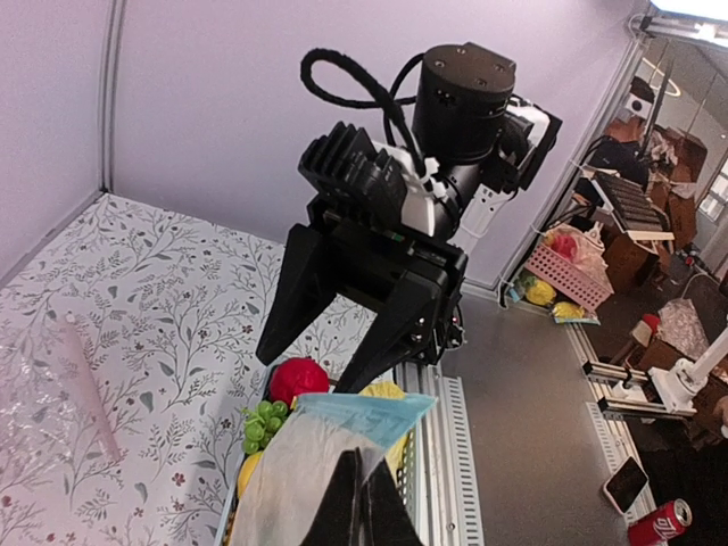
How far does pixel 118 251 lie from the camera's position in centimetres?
64.6

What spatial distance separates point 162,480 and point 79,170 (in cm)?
67.6

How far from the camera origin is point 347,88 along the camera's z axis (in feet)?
2.27

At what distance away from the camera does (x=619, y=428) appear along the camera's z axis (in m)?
0.69

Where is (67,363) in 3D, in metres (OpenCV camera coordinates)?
(-0.424, 0.138, 0.441)

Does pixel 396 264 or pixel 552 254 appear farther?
pixel 552 254

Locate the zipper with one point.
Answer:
(364,416)

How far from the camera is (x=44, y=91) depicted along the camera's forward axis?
484 mm

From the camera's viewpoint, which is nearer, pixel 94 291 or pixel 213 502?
pixel 213 502

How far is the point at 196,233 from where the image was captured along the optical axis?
0.77m

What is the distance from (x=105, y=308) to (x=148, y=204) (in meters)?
0.40

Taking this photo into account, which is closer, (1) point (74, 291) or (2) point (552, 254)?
(1) point (74, 291)

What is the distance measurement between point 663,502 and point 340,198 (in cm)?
91.6

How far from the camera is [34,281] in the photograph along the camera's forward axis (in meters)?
0.52

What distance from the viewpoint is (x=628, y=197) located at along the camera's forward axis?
72.6cm

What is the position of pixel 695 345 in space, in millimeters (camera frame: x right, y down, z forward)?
(1361, 314, 1147)

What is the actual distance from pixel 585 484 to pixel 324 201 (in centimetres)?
69.0

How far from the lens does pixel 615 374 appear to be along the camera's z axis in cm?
81.3
